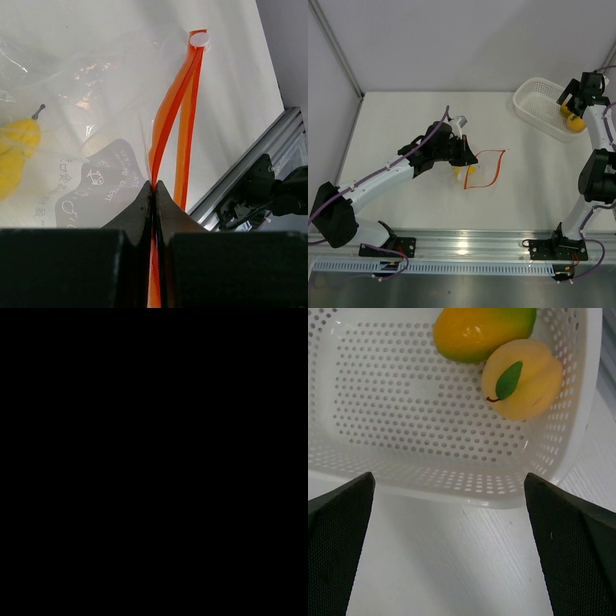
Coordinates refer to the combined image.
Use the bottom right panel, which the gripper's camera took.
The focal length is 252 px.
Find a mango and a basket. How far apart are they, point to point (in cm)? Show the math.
Mango: at (482, 330), depth ≈ 24.8 cm
Basket: at (401, 418), depth ≈ 33.6 cm
Gap in the image plane ≈ 12.0 cm
Depth gap = 33.6 − 24.8 = 8.8 cm
Distance = √(gap in the image plane² + depth gap²) = √(12.0² + 8.8²) = 14.9 cm
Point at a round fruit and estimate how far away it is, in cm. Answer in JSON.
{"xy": [529, 382], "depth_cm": 22.6}
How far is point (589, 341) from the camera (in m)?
0.209
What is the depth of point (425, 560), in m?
0.346
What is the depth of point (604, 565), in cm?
7.3
